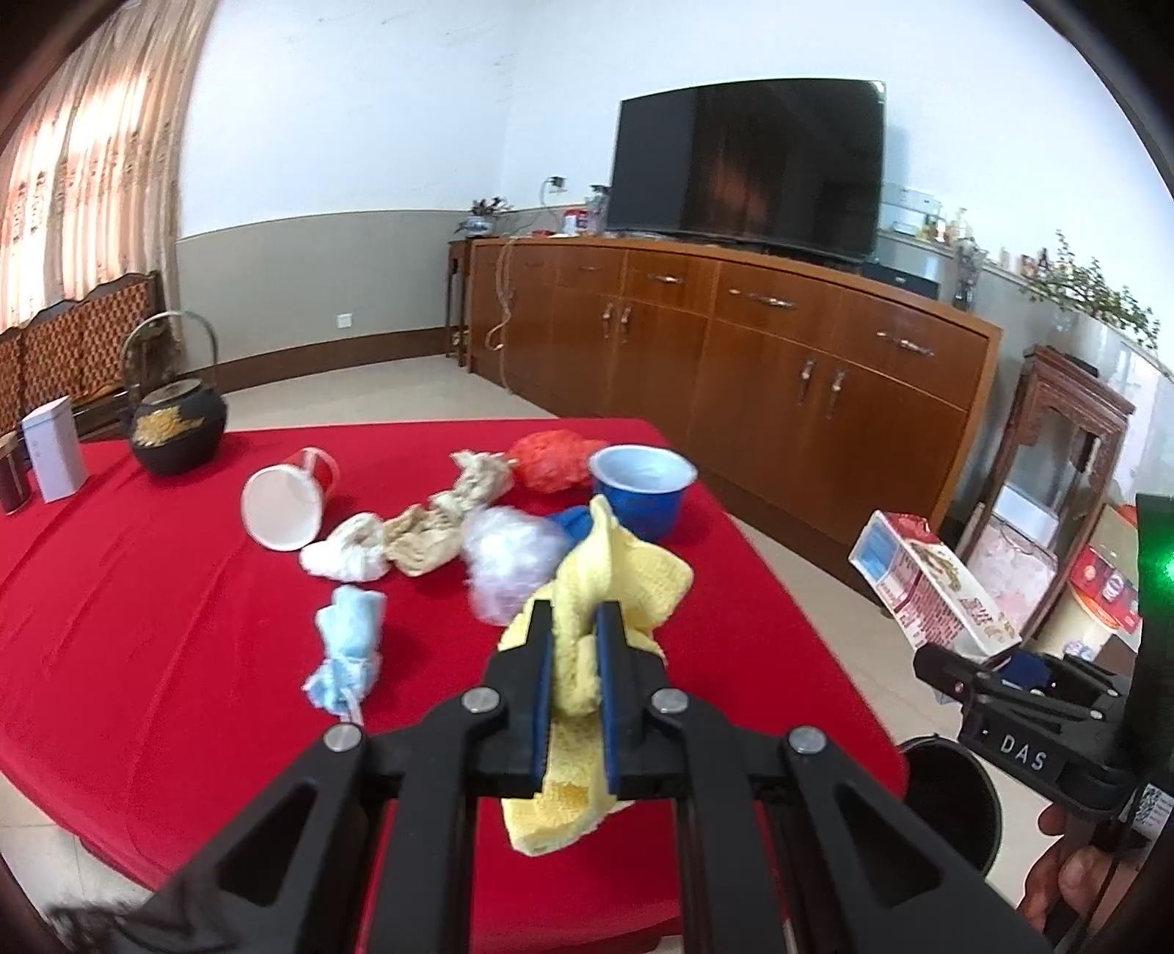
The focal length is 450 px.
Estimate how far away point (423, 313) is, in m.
2.632
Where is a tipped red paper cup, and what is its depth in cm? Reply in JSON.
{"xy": [290, 499], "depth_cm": 31.0}
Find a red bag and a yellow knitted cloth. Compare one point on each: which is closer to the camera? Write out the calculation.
Red bag: pixel (550, 459), depth ~ 39.9 cm
Yellow knitted cloth: pixel (621, 579), depth ~ 13.3 cm
Compare the depths: 13.3 < 39.9
Answer: yellow knitted cloth
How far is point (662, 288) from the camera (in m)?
1.310
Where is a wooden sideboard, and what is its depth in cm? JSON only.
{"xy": [771, 366], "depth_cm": 110.0}
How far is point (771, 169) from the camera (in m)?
1.097
